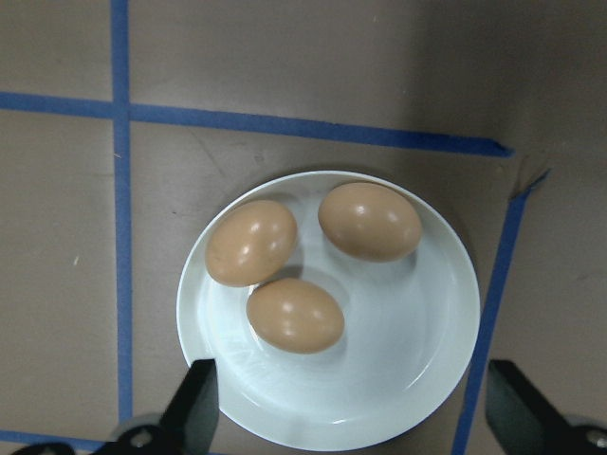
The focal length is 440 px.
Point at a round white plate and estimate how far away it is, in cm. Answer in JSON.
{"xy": [357, 393], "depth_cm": 29.7}
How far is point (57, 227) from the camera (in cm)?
27.6
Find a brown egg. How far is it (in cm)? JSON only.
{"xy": [251, 244], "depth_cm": 23.4}
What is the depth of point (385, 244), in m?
0.236
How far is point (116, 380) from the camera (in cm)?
30.6
